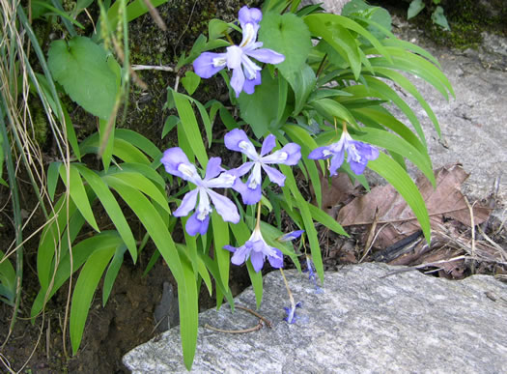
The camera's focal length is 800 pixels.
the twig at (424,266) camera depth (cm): 53.5
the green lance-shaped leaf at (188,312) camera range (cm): 44.2
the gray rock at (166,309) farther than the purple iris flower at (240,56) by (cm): 11.0
